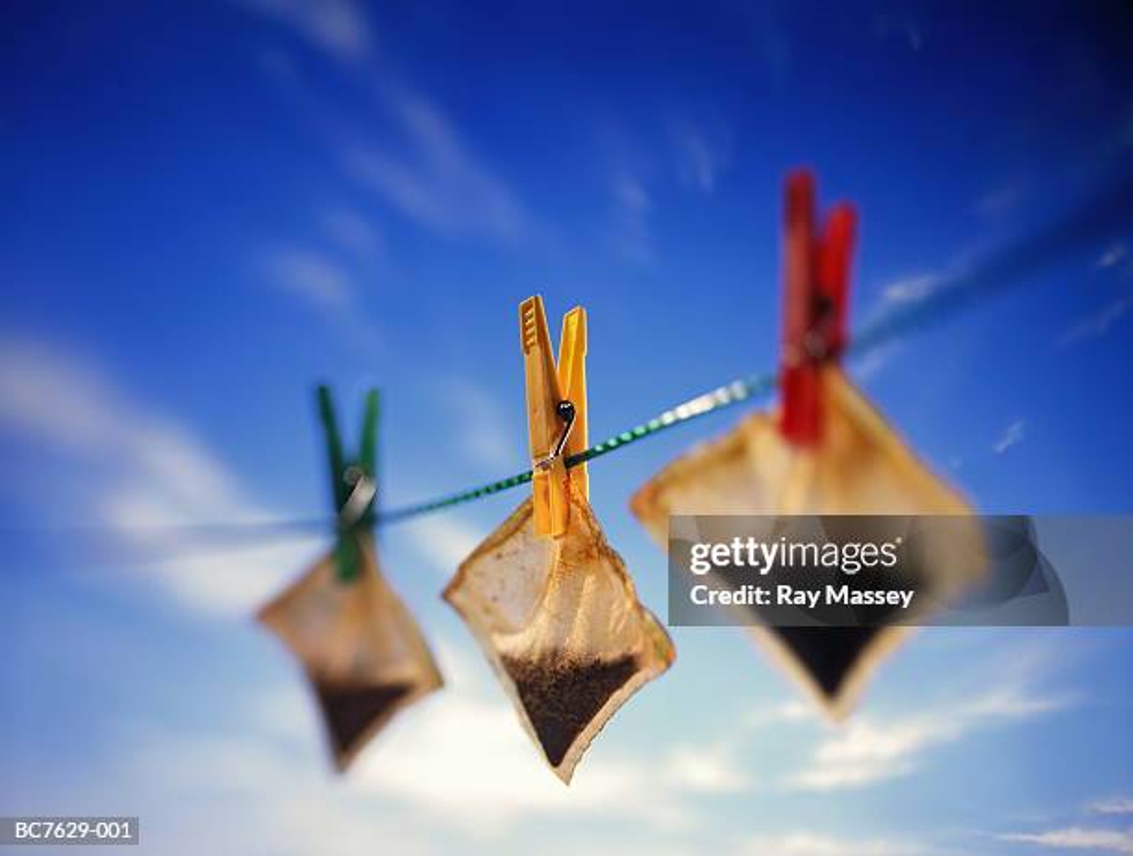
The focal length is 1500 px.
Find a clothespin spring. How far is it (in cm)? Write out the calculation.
Pixel: (563, 438)
Edges: (545, 471), (572, 402)
Size in pixels = √((572 - 545)² + (471 - 402)²) = 74 px
True size ≈ 2.3 cm
Depth = focal length · true size / size in pixels = 1500 · 2.3 / 74 = 46.6 cm
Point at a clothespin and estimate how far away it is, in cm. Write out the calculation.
Pixel: (811, 304)
Edges: (802, 445), (813, 176)
Size in pixels = √((813 - 802)² + (445 - 176)²) = 269 px
True size ≈ 6.6 cm
Depth = focal length · true size / size in pixels = 1500 · 6.6 / 269 = 36.8 cm
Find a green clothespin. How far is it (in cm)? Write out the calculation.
Pixel: (350, 480)
Edges: (352, 579), (367, 393)
Size in pixels = √((367 - 352)² + (579 - 393)²) = 187 px
True size ≈ 6.7 cm
Depth = focal length · true size / size in pixels = 1500 · 6.7 / 187 = 53.7 cm
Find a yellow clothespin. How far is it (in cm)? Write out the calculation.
Pixel: (554, 412)
Edges: (541, 297), (558, 536)
Size in pixels = √((558 - 541)² + (536 - 297)²) = 240 px
True size ≈ 7.4 cm
Depth = focal length · true size / size in pixels = 1500 · 7.4 / 240 = 46.2 cm
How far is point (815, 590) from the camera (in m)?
0.402
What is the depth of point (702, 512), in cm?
40.8
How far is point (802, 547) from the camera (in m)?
0.399
